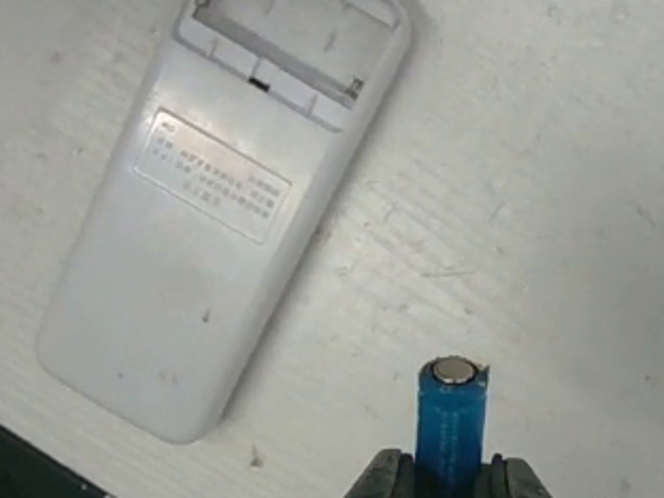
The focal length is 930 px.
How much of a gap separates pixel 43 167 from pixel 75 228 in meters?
0.019

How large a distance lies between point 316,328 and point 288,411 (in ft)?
0.088

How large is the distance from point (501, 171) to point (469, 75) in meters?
0.025

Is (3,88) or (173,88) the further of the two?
(3,88)

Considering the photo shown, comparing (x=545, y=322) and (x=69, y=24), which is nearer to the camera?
(x=545, y=322)

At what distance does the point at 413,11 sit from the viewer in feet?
0.786

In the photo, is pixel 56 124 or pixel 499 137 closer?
pixel 499 137

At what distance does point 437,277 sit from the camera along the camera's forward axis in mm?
250

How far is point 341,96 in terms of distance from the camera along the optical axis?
24.0 centimetres

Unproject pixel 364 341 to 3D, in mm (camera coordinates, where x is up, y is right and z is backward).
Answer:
(-26, 10, -259)

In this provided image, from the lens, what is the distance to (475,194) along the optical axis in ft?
0.798

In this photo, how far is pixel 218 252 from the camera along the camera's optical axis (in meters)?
0.246

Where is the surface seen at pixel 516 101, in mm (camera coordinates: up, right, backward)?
(37, 47, -236)

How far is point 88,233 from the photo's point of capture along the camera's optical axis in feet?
0.839

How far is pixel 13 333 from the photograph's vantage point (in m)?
0.287

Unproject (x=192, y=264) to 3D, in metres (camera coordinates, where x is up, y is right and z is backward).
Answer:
(-0.005, -0.035, -0.249)

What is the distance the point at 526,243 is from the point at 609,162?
0.098 feet

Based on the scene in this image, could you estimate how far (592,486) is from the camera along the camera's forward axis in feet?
0.815

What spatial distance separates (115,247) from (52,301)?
2.5 centimetres

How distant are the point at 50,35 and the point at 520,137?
5.06 inches

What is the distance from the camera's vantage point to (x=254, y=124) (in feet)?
0.789
